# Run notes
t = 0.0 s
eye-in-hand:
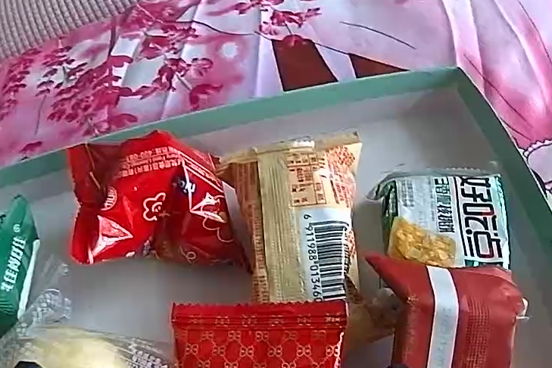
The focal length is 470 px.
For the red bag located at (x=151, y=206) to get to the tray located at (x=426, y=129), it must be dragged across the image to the right.
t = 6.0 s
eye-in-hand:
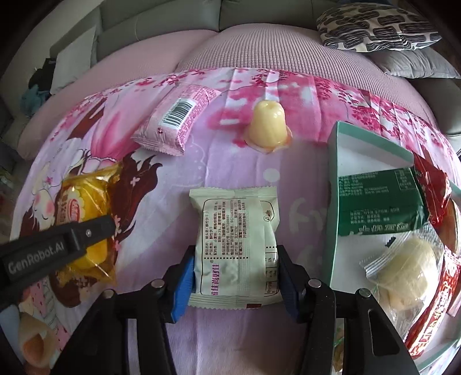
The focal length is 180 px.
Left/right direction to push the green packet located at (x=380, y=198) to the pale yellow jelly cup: left.
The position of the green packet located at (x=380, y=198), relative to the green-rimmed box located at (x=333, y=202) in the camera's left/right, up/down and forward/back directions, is 1.2 inches to the right, 0.1 inches up and 0.8 inches back.
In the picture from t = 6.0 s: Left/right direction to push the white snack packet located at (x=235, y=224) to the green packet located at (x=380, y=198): right.
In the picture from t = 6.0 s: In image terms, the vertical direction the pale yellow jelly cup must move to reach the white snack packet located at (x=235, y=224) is down.
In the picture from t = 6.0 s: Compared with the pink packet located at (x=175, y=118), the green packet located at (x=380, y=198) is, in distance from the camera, closer.
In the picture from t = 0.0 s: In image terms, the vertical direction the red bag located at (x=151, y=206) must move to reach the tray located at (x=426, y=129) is up.
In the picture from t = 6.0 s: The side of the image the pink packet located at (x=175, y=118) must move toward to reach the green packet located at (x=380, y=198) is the right.
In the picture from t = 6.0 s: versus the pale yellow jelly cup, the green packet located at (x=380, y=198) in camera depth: closer
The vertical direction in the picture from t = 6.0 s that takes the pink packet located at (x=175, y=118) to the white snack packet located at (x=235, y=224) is down.
